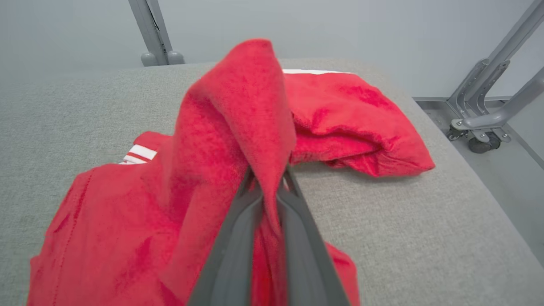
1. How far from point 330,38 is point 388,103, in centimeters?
Approx. 45 cm.
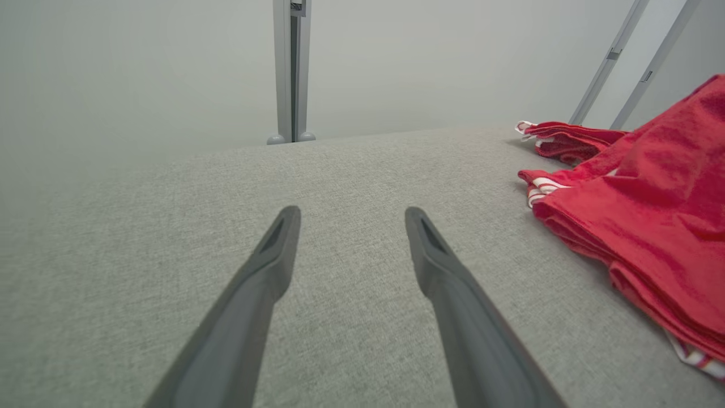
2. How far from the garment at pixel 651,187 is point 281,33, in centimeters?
Approx. 56 cm.
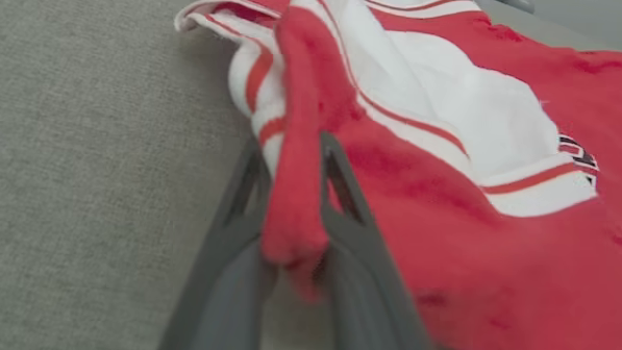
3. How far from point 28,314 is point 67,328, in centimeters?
Approx. 1 cm.
